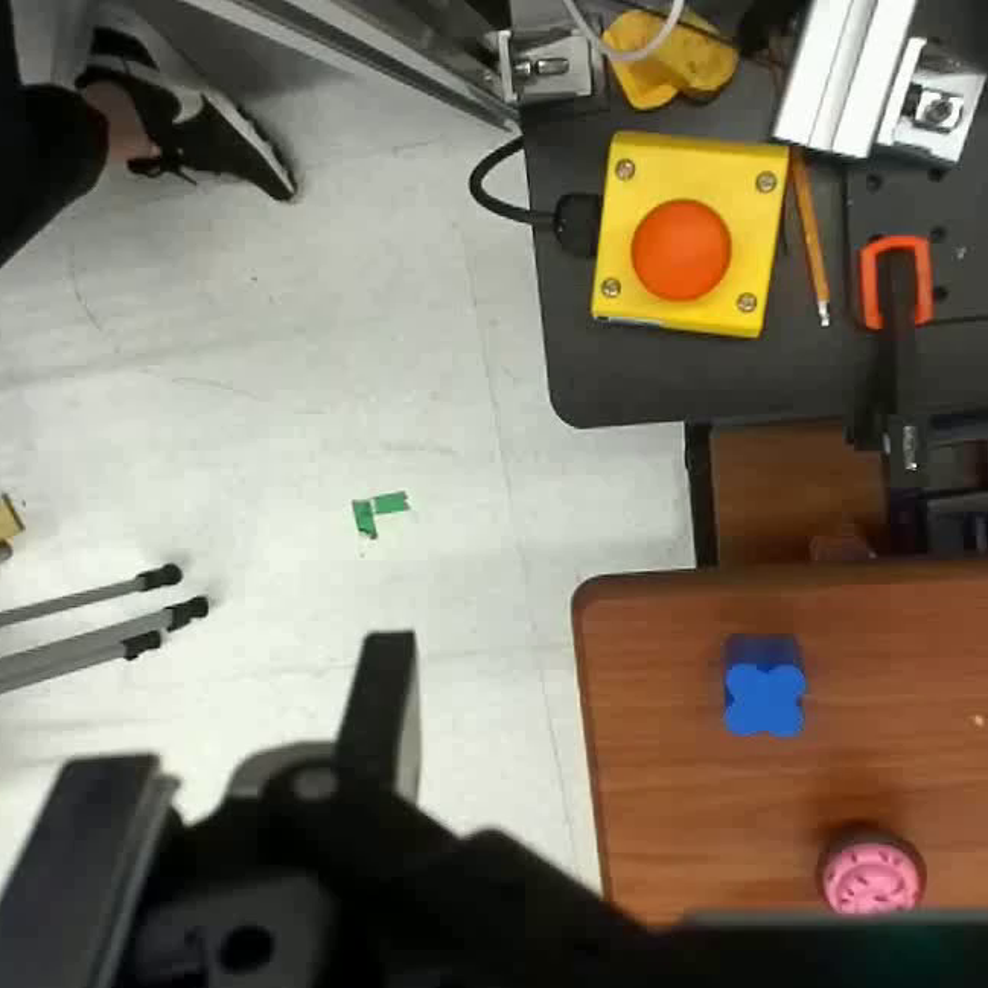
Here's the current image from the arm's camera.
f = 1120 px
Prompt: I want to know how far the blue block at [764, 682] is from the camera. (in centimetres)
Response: Roughly 52.3 centimetres

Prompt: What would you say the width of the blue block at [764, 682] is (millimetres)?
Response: Roughly 38 millimetres

